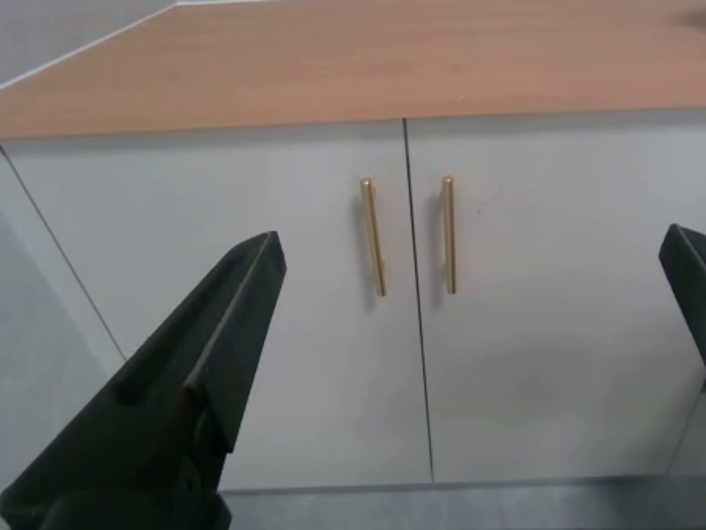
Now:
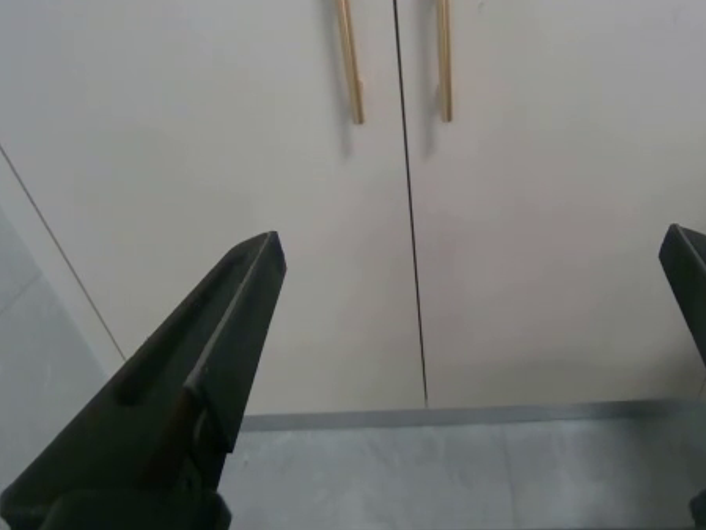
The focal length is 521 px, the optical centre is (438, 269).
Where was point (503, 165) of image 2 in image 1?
[498, 314]
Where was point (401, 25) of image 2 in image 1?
[416, 225]
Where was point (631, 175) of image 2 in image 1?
[603, 319]
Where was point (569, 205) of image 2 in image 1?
[553, 339]
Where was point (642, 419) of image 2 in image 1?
[621, 483]
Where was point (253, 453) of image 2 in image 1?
[282, 515]
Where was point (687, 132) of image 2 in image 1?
[648, 290]
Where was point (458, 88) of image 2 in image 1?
[461, 264]
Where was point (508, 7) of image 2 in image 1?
[501, 213]
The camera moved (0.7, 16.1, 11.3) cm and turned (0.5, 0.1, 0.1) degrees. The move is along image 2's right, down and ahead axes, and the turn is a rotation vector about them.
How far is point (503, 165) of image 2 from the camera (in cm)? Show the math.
Same point in image 1: (498, 314)
Lens distortion: small
With the camera's turn undone = (498, 314) rotated by (-0.5, -0.1, -0.1) degrees = (497, 318)
Shift in y = 318 - 165 = 153 px
Pixels from centre = 318 - 269 = 49 px
Depth = (focal length · move down - pixels from centre · move ahead) / shift = (521 · 16.1 - 49 · 11.3) / 153 = (8388.1 - 553.7) / 153 = 7834.4 / 153 = 51.2 cm
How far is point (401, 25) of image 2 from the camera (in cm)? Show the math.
Same point in image 1: (416, 225)
Lens distortion: small
With the camera's turn undone = (416, 225) rotated by (-0.5, -0.1, -0.1) degrees = (415, 230)
Shift in y = 230 - 25 = 205 px
Pixels from centre = 230 - 269 = -39 px
Depth = (focal length · move down - pixels from centre · move ahead) / shift = (521 · 16.1 - (-39) · 11.3) / 205 = (8388.1 - (-440.7)) / 205 = 8828.8 / 205 = 43.1 cm
